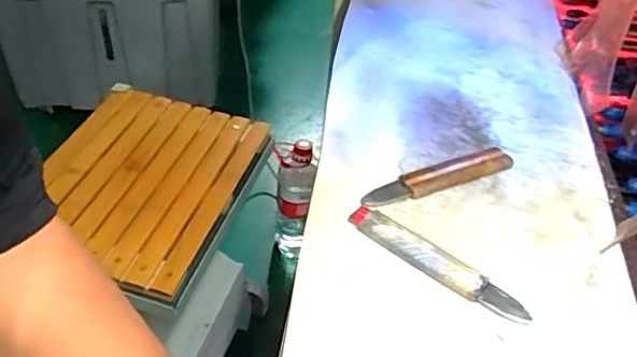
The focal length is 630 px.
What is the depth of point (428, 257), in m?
0.507
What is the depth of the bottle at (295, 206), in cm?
142.7
